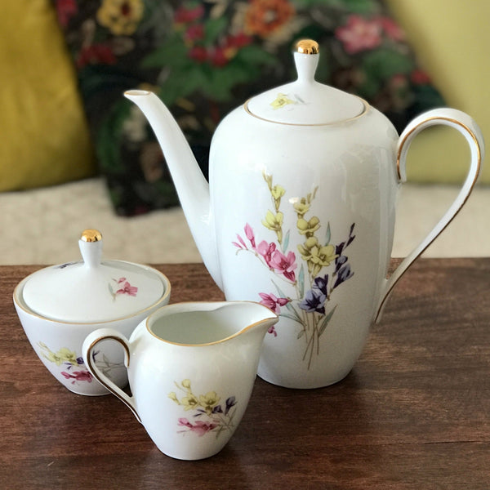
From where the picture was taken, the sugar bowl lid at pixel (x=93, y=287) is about eighty-three centimetres away.
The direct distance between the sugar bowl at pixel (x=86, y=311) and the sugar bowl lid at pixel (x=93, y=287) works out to two centimetres.
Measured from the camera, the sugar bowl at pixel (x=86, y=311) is eighty-one centimetres away.
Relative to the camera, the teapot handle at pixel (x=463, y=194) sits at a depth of eighty-two centimetres.
